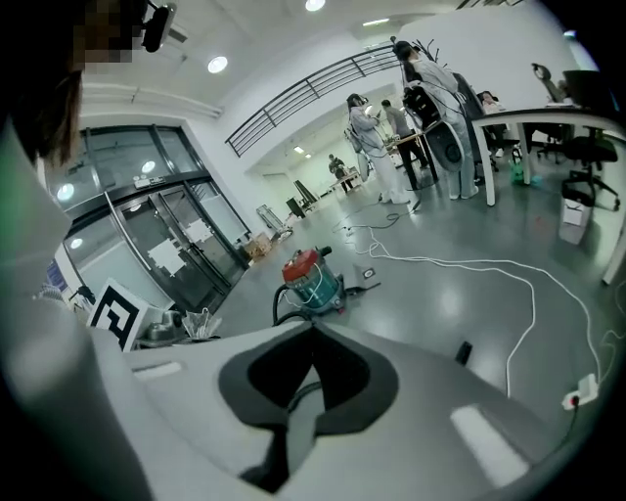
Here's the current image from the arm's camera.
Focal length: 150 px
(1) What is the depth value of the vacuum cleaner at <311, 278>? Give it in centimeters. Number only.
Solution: 89.3
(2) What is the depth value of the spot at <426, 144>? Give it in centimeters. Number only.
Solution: 157.1
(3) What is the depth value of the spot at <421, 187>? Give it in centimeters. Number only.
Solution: 184.4
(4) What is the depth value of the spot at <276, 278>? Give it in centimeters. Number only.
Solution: 204.2
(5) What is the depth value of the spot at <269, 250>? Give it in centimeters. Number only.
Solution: 368.0
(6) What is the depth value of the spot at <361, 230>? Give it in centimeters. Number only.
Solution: 180.7
